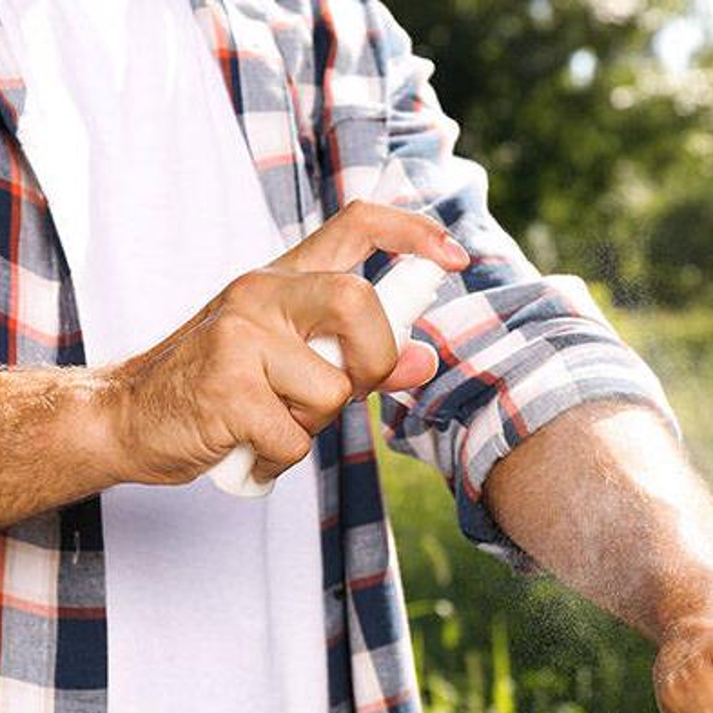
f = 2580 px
what is distance of the spray bottle to the camera
Give it in inches.
44.3 in

Give me the longest visible dimension of the spray bottle. Give it in inches.
5.3 in

